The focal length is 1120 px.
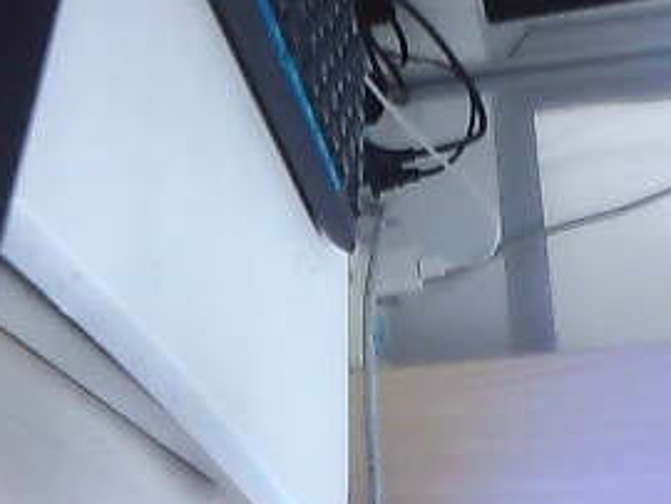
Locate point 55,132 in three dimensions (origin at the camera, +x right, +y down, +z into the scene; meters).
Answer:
(-0.071, -0.030, 0.304)

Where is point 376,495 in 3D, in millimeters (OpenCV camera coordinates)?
(25, 149, 685)

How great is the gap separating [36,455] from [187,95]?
0.436 ft

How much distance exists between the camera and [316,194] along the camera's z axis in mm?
541

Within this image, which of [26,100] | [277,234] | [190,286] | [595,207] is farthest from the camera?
[595,207]

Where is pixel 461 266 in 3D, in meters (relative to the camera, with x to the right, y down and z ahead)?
(0.098, 0.012, 0.883)

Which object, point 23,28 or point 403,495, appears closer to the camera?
point 23,28

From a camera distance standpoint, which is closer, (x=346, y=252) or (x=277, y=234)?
(x=277, y=234)

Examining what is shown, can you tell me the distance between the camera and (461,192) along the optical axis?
90.8 centimetres

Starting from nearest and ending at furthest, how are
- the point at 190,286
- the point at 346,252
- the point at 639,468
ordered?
1. the point at 190,286
2. the point at 346,252
3. the point at 639,468

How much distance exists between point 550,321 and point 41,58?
0.64 m

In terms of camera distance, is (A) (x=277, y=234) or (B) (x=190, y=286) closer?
(B) (x=190, y=286)

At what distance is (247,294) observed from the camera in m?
0.45

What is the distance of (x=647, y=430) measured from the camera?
2.240ft

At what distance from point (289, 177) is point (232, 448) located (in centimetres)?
15.4

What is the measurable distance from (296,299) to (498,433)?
0.24 metres

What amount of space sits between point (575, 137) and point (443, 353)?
8.81 inches

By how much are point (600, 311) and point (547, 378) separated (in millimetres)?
163

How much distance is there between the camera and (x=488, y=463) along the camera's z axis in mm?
698

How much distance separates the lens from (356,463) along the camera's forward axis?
2.342ft

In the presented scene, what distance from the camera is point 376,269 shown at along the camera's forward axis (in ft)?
2.58

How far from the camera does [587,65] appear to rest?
3.094 ft

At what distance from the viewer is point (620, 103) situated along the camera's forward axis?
93.9cm
